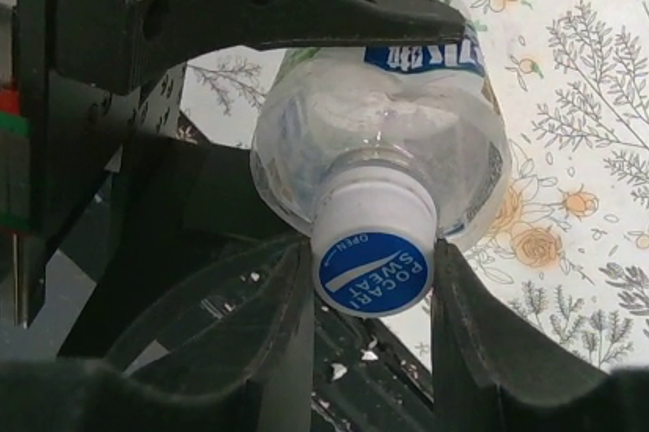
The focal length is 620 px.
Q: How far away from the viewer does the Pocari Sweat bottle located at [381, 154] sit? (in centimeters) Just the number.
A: 15
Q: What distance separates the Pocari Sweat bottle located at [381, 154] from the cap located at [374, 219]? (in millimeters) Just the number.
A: 23
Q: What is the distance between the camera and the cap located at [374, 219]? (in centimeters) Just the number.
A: 13
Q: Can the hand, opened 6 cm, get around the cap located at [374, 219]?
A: yes
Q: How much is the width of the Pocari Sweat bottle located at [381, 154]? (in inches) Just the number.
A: 3
